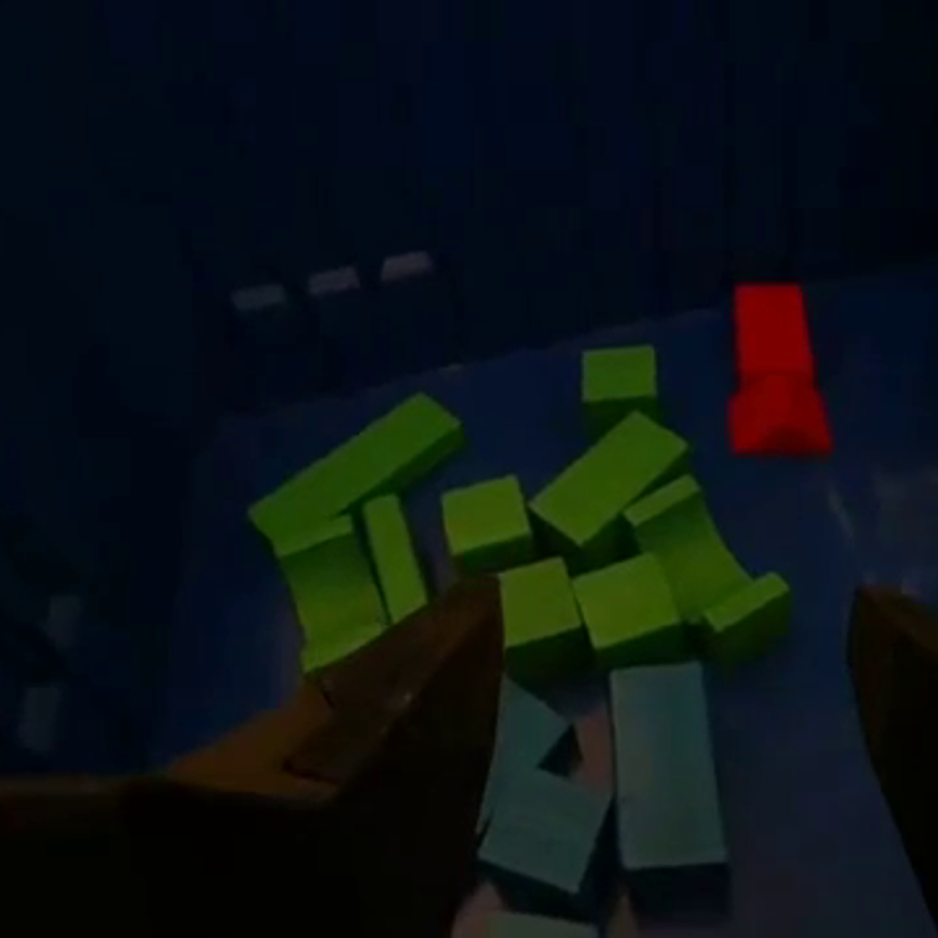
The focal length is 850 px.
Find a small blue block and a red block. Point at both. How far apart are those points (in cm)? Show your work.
Small blue block: pixel (532, 730), depth ≈ 26.2 cm
Red block: pixel (772, 321), depth ≈ 37.6 cm
Gap in the image plane ≈ 17.8 cm
Depth gap = 37.6 - 26.2 = 11.4 cm
Straight-line distance = sqrt(gap in the image plane^2 + depth gap^2) = sqrt(17.8^2 + 11.4^2) = 21.1 cm
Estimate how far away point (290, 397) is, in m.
0.406
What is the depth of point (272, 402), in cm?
40.6
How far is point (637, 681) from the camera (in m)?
0.258
